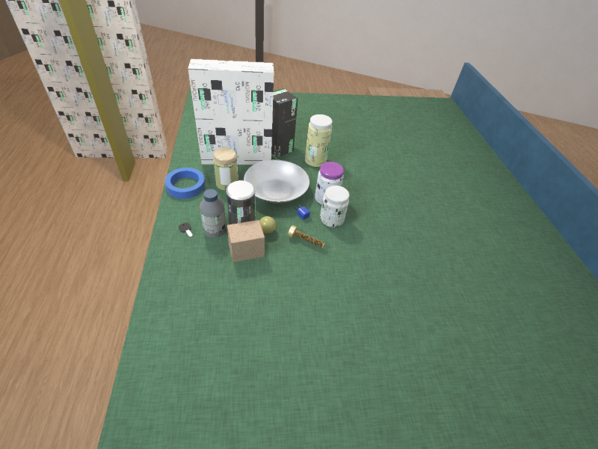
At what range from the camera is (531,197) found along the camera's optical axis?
108.0 cm

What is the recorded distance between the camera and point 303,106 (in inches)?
53.29

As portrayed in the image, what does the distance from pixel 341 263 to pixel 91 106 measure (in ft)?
6.58

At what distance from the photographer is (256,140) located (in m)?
1.02

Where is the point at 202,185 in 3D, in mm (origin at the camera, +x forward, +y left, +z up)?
(970, 263, 107)

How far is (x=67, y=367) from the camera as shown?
1.44 metres

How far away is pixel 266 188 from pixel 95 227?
1.41 metres

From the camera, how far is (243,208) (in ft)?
2.68

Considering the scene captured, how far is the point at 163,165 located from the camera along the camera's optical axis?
237.2cm

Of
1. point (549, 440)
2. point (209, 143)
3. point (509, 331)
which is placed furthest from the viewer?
point (209, 143)

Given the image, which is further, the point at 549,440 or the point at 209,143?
the point at 209,143

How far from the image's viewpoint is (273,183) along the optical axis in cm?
102.0

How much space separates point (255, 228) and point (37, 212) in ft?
5.97

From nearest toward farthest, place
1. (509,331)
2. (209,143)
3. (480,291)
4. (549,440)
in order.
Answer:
(549,440) < (509,331) < (480,291) < (209,143)

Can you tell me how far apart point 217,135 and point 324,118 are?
0.31 metres

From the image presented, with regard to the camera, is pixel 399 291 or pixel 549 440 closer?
pixel 549 440

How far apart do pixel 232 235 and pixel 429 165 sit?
0.72 metres

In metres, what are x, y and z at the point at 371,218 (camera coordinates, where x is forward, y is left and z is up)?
(0.959, -0.197, 0.015)

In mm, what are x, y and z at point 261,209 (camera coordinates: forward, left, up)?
(950, 99, 41)

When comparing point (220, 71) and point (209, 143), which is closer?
point (220, 71)

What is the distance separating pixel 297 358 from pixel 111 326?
123.6cm

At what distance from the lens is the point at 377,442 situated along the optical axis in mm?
590

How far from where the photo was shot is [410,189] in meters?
1.06
